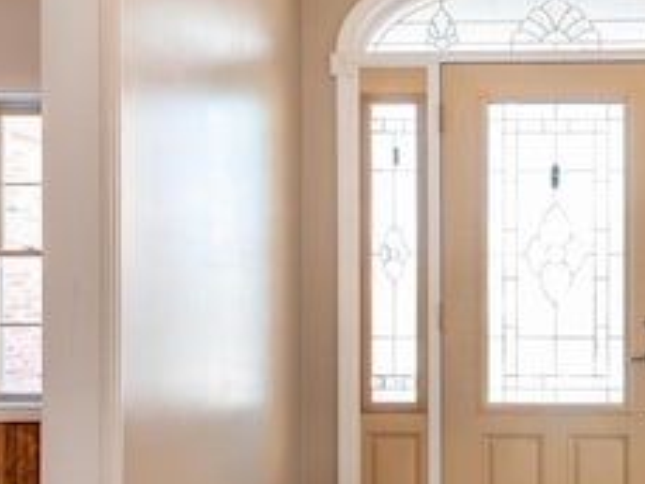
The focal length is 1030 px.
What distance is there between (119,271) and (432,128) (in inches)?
87.9

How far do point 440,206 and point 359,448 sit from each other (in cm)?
109

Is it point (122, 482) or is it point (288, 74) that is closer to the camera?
point (122, 482)

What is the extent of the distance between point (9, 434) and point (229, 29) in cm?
316

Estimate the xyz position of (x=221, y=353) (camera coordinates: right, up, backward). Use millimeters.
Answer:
(-307, -350, -3286)

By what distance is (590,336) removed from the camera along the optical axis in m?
4.26

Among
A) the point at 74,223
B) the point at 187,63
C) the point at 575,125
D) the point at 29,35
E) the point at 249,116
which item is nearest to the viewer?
the point at 74,223

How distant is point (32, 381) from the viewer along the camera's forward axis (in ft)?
19.1

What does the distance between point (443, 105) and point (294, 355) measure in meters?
1.23

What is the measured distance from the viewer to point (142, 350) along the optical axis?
8.59ft

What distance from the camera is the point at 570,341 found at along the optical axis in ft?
14.0

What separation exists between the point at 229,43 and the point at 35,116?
9.20 feet

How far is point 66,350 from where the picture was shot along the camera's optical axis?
237cm

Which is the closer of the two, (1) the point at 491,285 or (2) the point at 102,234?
(2) the point at 102,234

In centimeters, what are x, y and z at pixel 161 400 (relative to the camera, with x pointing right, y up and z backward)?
(-41, -42, -275)

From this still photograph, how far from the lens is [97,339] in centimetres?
237

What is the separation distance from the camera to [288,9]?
428 centimetres

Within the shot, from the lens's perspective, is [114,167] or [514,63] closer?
[114,167]

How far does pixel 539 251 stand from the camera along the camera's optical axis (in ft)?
14.2

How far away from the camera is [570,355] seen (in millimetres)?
4270

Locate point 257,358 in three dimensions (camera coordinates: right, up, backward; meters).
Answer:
(-0.22, -0.42, -3.72)

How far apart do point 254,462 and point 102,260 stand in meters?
1.46

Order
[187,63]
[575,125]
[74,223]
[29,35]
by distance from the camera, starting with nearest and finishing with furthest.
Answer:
[74,223], [187,63], [575,125], [29,35]
